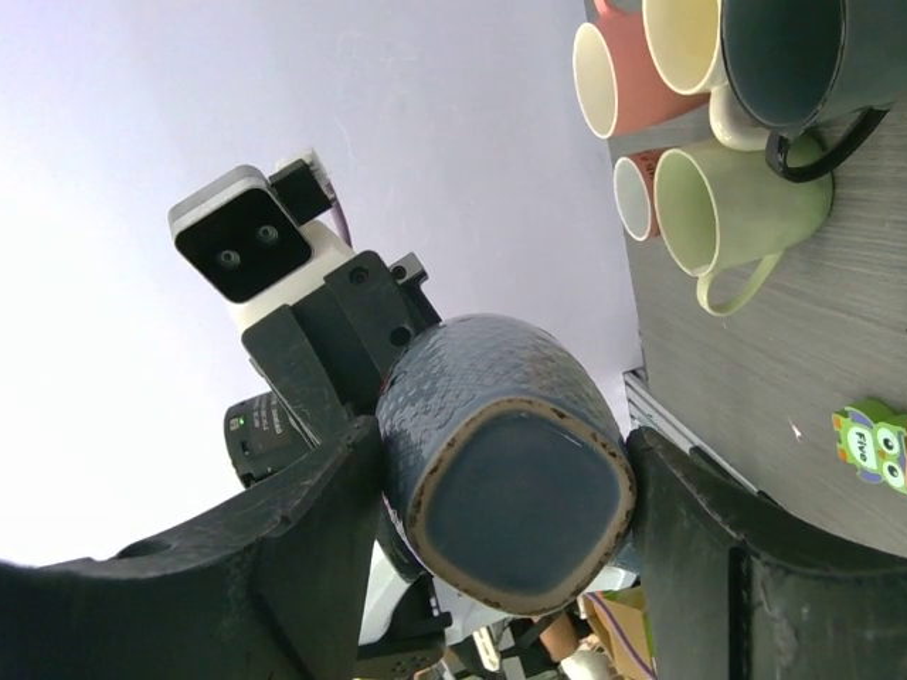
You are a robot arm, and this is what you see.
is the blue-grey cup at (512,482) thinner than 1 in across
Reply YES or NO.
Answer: NO.
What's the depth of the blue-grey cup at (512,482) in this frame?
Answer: Around 11.9 cm.
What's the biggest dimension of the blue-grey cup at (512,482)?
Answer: It measures roughly 7.0 cm.
